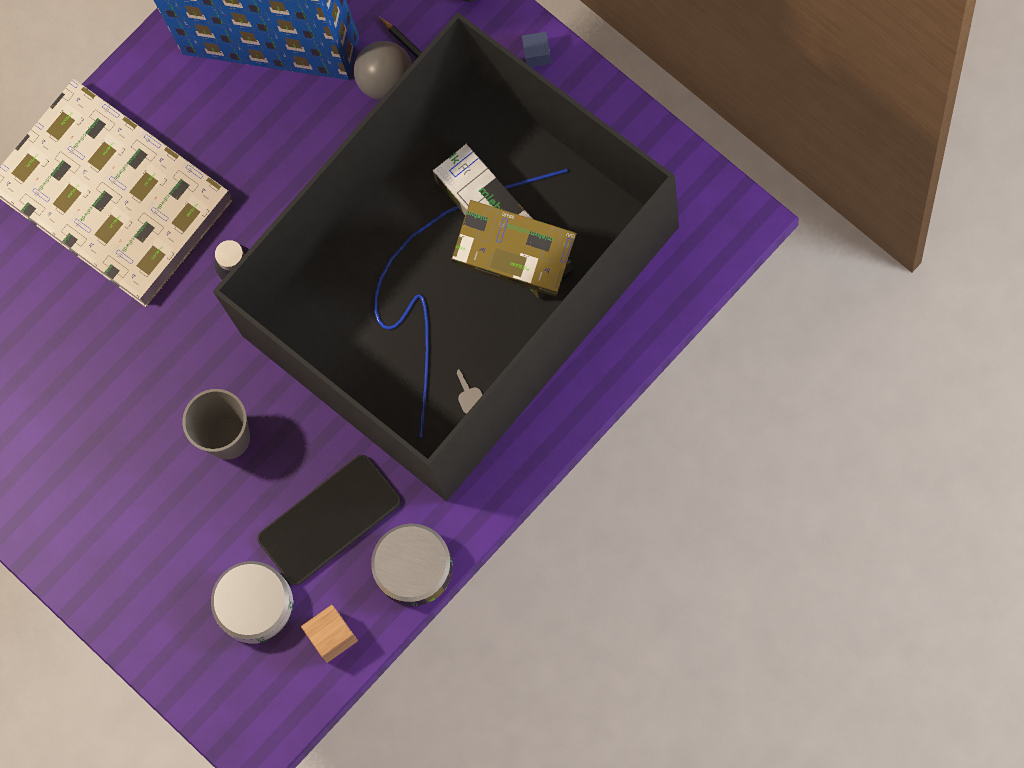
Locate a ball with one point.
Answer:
(380, 67)

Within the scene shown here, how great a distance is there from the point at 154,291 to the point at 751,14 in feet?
2.872

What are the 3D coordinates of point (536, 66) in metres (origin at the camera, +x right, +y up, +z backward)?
(0.028, 0.360, -2.990)

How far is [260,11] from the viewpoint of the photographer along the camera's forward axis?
285.0cm

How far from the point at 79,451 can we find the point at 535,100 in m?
0.634

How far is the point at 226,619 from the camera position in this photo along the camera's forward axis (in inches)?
110.93

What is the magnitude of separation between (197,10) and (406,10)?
26.3 centimetres

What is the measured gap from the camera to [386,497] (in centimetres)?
286.5

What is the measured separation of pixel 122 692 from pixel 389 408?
0.932 m

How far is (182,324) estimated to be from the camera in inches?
115.98

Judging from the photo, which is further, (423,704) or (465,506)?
(423,704)

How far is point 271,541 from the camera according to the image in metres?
2.863

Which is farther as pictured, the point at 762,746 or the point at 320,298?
the point at 762,746

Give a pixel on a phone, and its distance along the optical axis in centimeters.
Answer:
[329, 519], 286.4 centimeters

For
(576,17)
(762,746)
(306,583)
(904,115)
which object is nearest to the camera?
(306,583)

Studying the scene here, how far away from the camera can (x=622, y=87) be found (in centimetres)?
297.5

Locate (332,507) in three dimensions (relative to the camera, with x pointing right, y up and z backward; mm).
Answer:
(-195, -134, -2867)

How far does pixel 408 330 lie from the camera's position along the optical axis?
291.8 centimetres

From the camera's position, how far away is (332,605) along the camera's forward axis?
280.7cm
